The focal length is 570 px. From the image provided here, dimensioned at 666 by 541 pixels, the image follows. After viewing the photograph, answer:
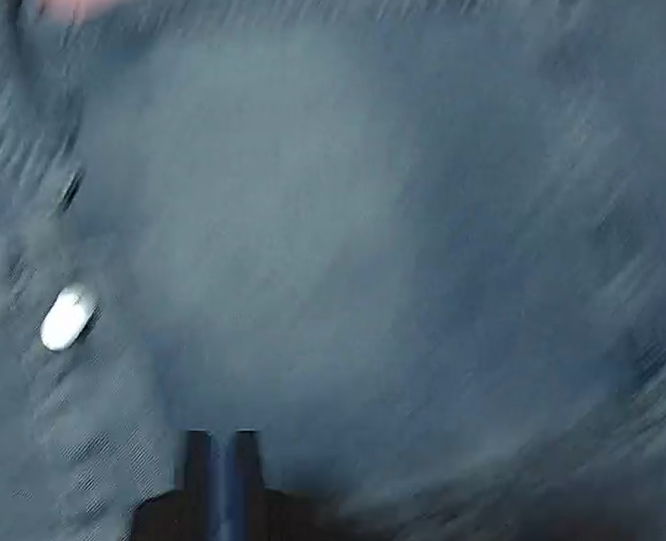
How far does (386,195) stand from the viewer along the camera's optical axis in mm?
166

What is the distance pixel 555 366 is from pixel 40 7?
259mm

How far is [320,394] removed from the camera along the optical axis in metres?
0.16

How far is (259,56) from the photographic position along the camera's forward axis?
0.19 m

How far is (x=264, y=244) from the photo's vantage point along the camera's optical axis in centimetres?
17.1

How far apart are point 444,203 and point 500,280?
0.088ft

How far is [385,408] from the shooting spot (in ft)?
0.50

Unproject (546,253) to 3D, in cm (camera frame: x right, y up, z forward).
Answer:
(6.0, 0.5, 15.2)

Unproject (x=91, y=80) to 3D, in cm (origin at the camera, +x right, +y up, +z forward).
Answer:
(-9.2, 7.7, 20.3)

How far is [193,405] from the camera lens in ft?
0.54

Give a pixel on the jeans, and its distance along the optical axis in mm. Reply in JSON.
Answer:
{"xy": [377, 193], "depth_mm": 166}

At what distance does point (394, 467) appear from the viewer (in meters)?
0.15

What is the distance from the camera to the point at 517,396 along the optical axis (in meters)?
0.15

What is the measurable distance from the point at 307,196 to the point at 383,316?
0.04m

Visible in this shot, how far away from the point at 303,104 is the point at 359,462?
0.360ft
